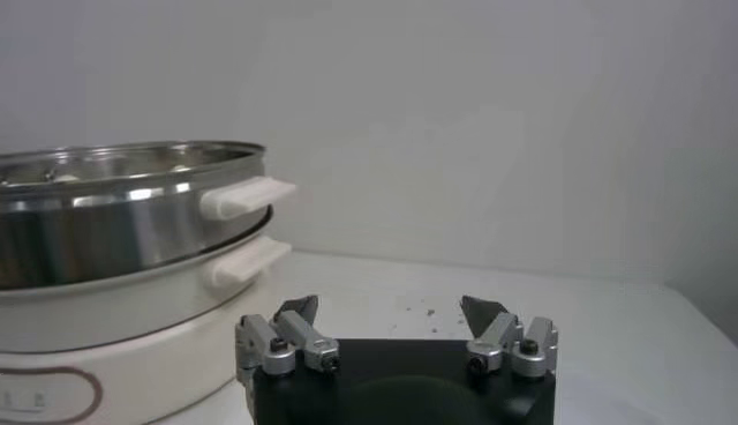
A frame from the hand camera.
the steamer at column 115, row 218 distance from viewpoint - 27.1 cm
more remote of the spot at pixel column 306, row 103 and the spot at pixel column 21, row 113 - the spot at pixel column 21, row 113
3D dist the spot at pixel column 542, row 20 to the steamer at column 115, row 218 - 54.2 cm
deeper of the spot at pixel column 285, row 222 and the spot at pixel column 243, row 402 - the spot at pixel column 285, row 222
